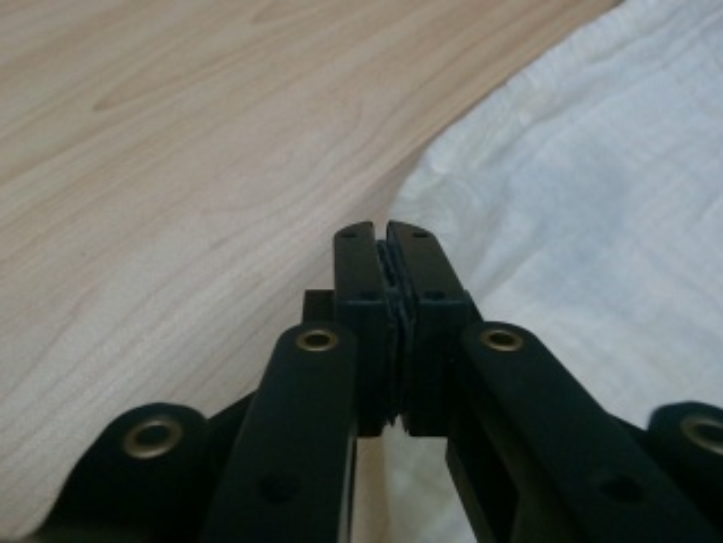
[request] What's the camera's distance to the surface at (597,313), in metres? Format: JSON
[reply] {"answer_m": 0.178}
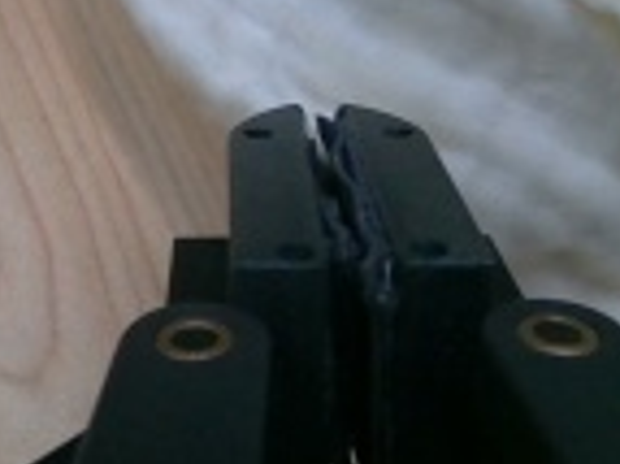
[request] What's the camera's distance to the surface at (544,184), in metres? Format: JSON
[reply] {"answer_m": 0.112}
